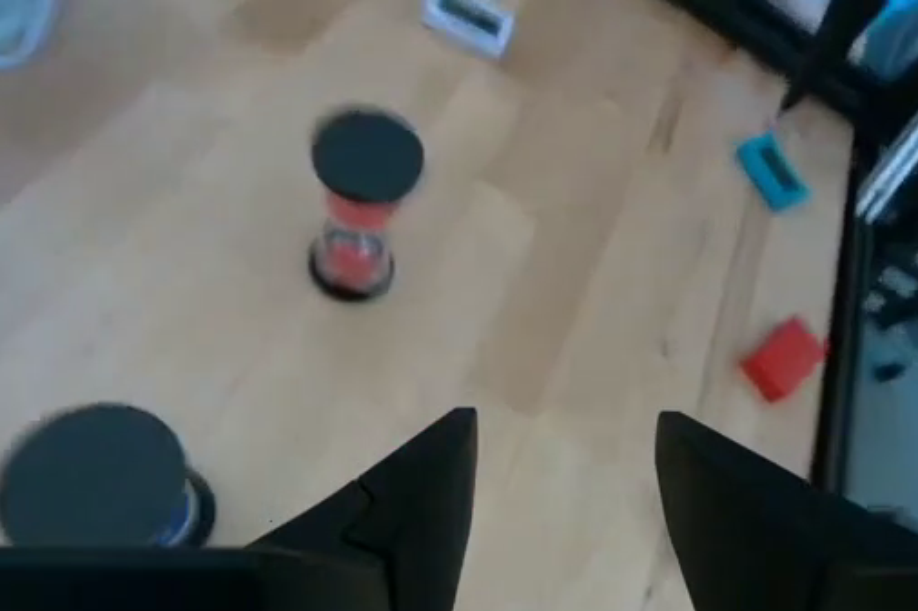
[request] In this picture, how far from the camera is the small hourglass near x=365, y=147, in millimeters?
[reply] 242 millimeters.
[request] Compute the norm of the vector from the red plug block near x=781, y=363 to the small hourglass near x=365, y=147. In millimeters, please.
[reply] 303 millimeters.
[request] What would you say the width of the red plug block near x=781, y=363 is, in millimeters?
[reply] 36 millimeters.
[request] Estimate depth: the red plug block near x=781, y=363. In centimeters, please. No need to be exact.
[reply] 40 centimeters.
